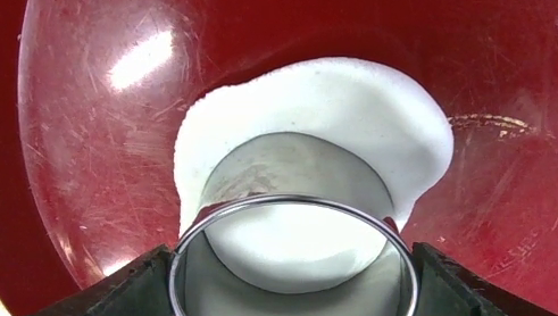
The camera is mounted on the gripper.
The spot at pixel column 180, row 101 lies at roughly 14.5 cm from the camera.
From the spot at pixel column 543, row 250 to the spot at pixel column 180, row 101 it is 13.3 cm.
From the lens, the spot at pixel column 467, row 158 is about 15.0 cm away.
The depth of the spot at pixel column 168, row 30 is 13.5 cm.
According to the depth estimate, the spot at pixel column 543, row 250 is 16.7 cm from the camera.
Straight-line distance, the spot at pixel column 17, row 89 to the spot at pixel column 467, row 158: 13.5 cm.
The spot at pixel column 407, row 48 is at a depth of 13.4 cm.
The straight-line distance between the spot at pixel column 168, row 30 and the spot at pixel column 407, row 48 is 6.4 cm.
